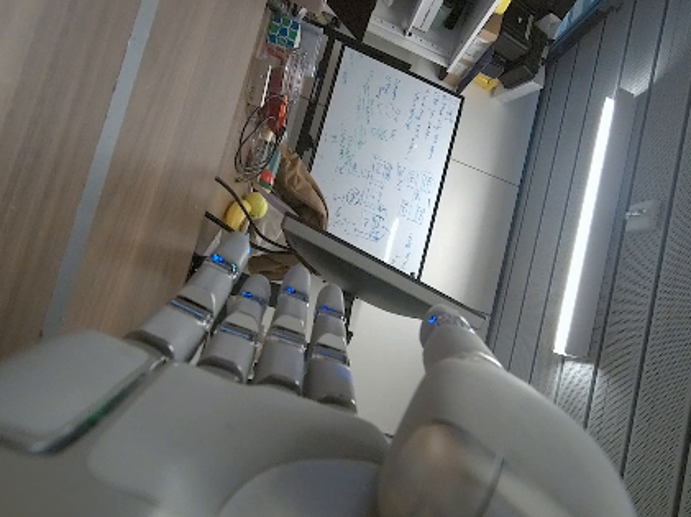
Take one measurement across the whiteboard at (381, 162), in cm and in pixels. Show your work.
Real size: about 75.2 cm
Opposite edges: (317, 146), (444, 178)
Size in pixels = sqrt((444 - 317)^2 + (178 - 146)^2) = 131 px
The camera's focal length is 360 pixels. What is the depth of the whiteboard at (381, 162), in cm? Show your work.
Distance = focal length * real size / size in pixels = 360 * 75.2 / 131 = 206.7 cm
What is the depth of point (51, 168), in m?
0.176
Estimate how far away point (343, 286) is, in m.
0.650
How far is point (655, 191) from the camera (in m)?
1.588
